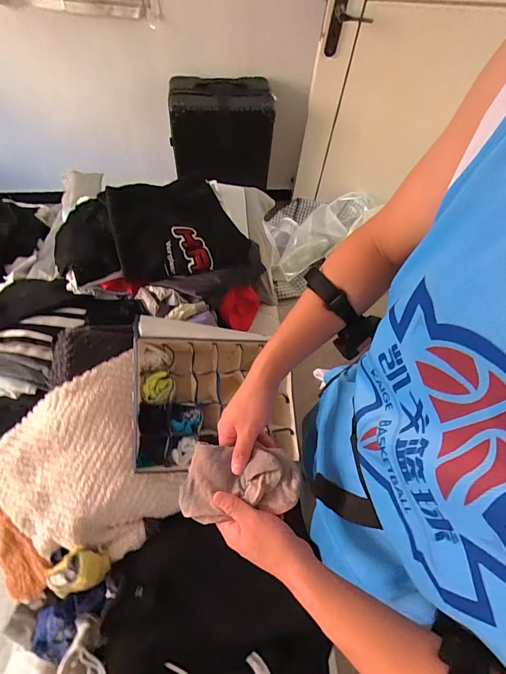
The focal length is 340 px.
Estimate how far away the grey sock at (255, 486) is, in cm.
42.8
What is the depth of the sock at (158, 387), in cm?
66.0
